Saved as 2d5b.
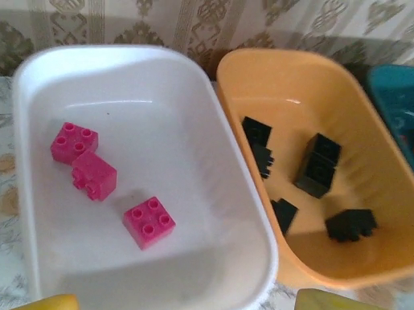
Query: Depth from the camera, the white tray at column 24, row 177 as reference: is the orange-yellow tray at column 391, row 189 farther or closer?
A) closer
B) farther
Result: B)
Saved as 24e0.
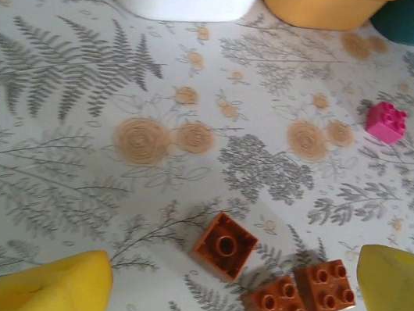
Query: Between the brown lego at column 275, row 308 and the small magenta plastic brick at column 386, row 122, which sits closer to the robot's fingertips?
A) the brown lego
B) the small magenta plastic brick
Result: A)
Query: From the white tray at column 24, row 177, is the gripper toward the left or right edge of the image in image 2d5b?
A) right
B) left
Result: A)
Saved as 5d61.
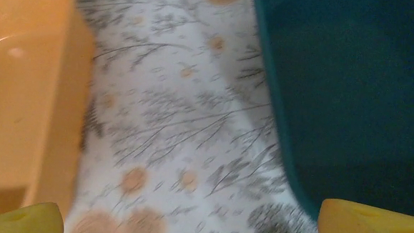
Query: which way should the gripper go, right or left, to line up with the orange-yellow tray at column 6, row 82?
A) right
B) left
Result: B)
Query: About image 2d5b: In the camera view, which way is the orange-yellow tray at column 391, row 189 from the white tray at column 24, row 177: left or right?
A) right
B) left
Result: A)
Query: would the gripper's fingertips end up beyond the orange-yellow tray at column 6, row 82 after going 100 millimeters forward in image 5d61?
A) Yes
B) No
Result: B)
